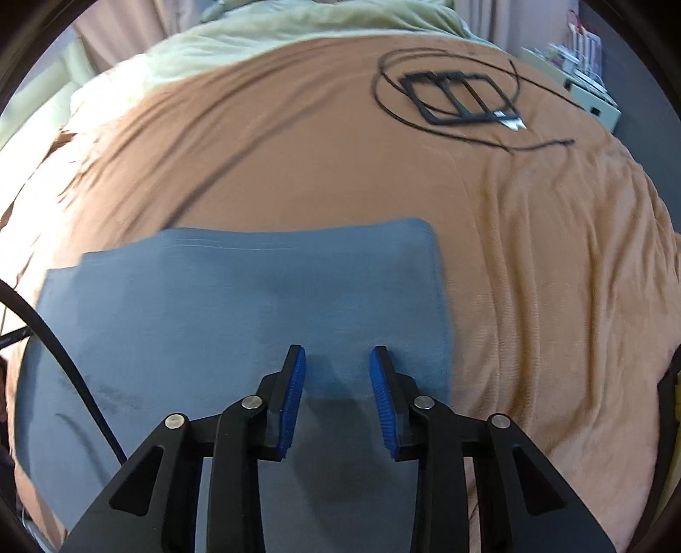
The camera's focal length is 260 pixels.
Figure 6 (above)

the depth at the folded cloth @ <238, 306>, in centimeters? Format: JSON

{"result_cm": 14.6}

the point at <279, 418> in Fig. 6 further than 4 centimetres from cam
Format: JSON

{"result": true}

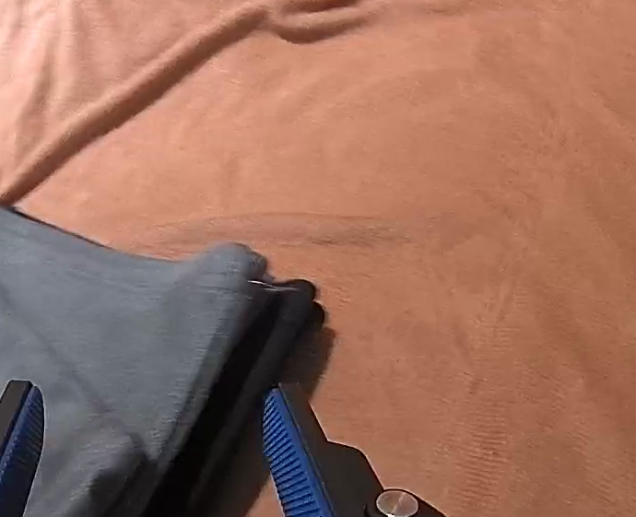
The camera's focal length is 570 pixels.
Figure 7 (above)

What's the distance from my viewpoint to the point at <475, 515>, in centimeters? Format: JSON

{"result_cm": 15.1}

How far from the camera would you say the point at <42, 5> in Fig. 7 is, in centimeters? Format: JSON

{"result_cm": 31.0}

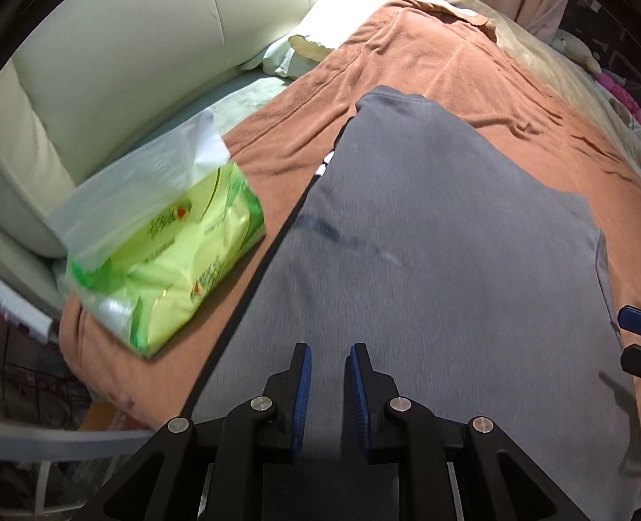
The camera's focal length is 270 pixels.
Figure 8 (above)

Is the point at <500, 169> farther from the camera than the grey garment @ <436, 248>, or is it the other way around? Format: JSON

{"result": "point at <500, 169>"}

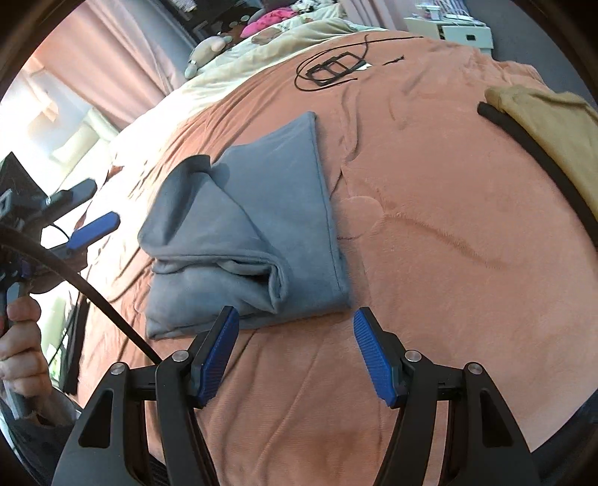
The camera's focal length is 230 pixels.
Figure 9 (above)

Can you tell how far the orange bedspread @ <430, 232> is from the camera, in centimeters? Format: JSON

{"result_cm": 20.1}

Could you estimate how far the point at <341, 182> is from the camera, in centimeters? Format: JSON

{"result_cm": 28.4}

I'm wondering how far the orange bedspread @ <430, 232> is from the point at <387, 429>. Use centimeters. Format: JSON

{"result_cm": 18.8}

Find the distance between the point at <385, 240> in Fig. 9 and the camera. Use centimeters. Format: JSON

{"result_cm": 22.2}

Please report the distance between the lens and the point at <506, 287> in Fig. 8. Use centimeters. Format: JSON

{"result_cm": 14.7}

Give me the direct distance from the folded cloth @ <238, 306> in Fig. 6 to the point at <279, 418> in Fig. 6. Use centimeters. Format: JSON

{"result_cm": 8.9}

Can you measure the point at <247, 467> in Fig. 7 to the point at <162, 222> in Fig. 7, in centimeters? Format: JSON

{"result_cm": 11.7}

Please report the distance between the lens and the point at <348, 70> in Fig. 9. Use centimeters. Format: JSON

{"result_cm": 45.1}

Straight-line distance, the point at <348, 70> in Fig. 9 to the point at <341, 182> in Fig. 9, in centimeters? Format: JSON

{"result_cm": 42.0}

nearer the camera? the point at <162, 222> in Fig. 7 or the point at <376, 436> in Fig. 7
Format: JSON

{"result": "point at <376, 436> in Fig. 7"}

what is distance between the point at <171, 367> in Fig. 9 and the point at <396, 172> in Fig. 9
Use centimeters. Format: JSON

{"result_cm": 28.5}

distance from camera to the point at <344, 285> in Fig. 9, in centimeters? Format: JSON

{"result_cm": 20.9}

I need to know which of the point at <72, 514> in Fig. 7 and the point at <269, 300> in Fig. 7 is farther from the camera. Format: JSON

{"result": "point at <269, 300> in Fig. 7"}

